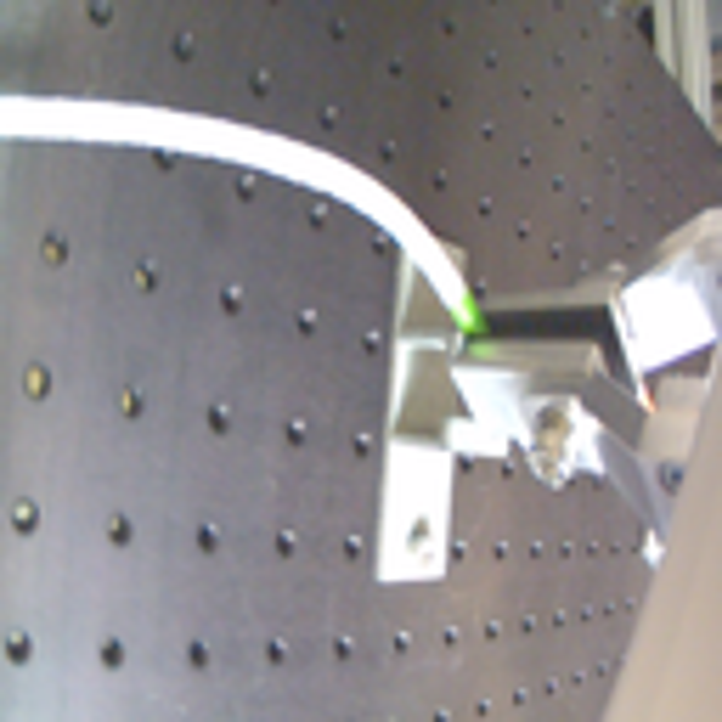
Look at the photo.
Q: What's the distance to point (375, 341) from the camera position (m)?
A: 0.192 m
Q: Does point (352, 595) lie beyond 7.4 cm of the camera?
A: yes
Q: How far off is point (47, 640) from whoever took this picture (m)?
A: 0.128 m
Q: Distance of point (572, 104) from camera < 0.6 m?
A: yes
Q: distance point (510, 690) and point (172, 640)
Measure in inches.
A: 5.9 in
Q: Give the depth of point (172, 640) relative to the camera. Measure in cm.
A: 14.8 cm
